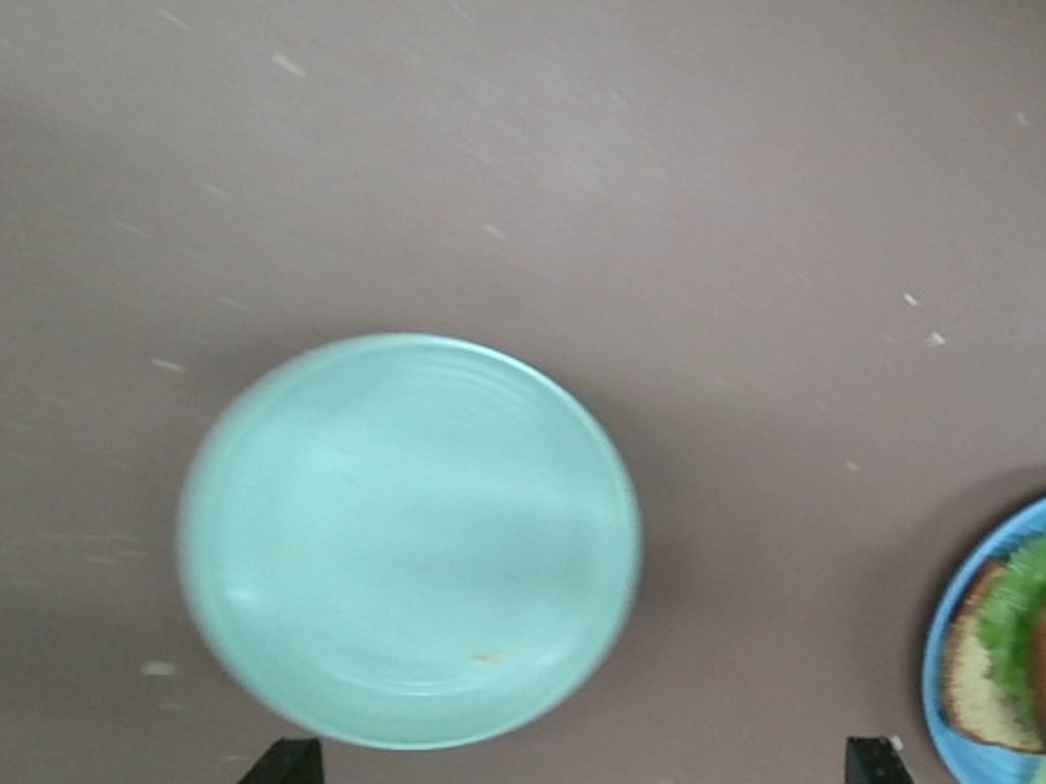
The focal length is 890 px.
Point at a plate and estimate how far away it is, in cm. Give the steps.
Position in the image: (411, 520)
Opposite edges: (409, 336), (409, 748)
Size in pixels = 748 - 336 = 412 px
Real size ≈ 20.0 cm
Distance = focal length × real size / size in pixels = 890 × 20.0 / 412 = 43.2 cm
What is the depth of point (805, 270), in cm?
42.6
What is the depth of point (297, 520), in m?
0.409
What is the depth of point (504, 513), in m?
0.423
